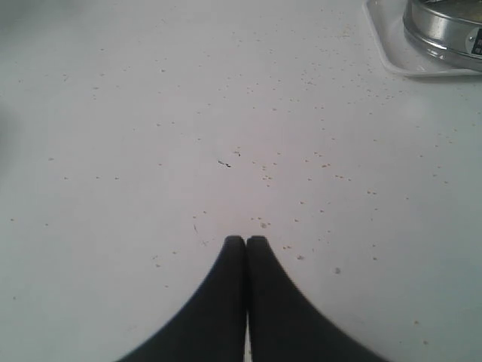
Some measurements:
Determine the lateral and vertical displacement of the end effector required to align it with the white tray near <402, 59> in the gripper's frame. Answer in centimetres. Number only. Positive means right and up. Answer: +17.7, +3.5
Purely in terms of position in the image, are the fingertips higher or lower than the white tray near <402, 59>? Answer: lower
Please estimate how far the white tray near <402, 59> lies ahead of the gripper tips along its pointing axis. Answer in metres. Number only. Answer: 0.324
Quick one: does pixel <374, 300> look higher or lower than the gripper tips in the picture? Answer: lower
